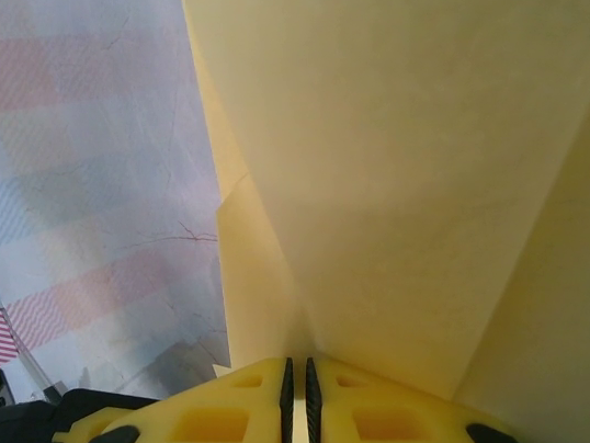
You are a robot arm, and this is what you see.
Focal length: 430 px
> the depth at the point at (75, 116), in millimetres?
approx. 144 mm
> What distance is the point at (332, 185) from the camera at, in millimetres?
approx. 69 mm
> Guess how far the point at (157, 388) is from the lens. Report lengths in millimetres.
approx. 185 mm
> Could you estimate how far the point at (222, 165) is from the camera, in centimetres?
approx. 9.0 cm
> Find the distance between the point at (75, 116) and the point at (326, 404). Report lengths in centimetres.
approx. 12.7 cm
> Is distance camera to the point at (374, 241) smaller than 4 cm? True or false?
false
